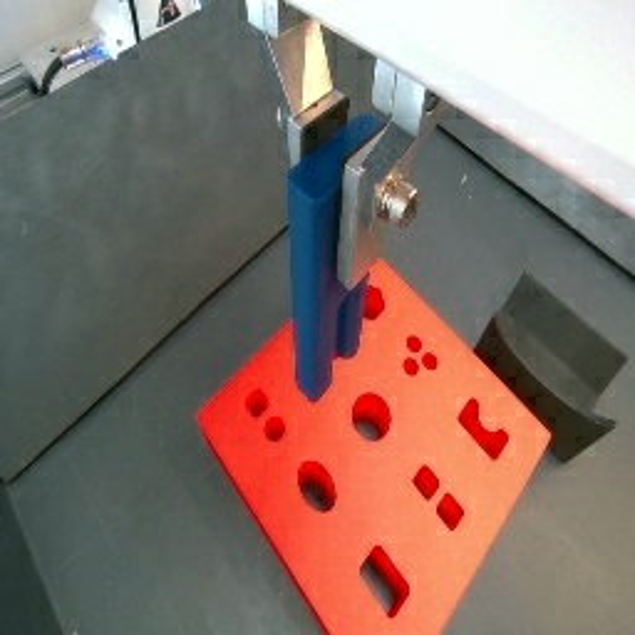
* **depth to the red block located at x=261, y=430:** 347 millimetres
